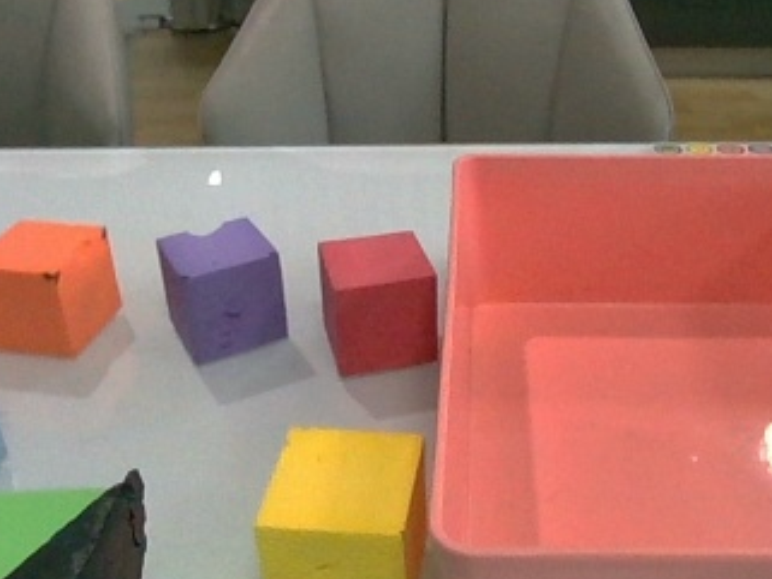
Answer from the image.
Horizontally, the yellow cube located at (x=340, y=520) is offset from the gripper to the left.
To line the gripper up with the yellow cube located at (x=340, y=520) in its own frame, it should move 0.042 metres to the left and 0.200 metres down.
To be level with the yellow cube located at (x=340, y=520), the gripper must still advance 0.202 metres.
